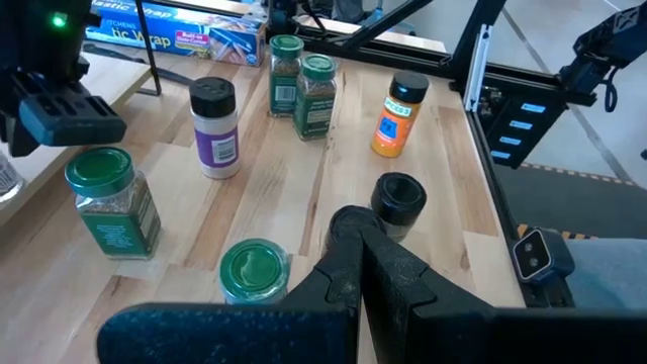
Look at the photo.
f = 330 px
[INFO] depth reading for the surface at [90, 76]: 421 millimetres
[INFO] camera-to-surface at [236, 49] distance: 561 millimetres
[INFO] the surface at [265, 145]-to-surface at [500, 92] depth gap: 252 millimetres
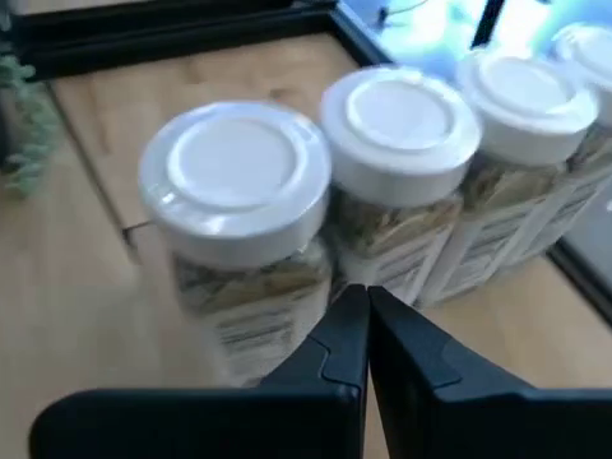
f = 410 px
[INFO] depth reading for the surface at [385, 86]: 117 millimetres
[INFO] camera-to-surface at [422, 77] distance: 120 millimetres
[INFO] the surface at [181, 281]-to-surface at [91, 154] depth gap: 205 millimetres
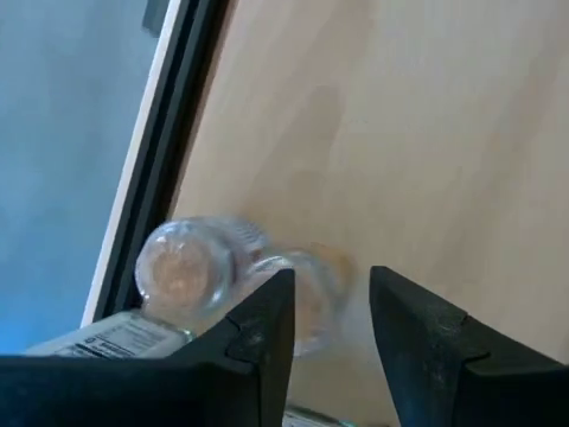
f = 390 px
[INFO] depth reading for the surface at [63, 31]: 1273 millimetres
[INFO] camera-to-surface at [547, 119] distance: 161 millimetres
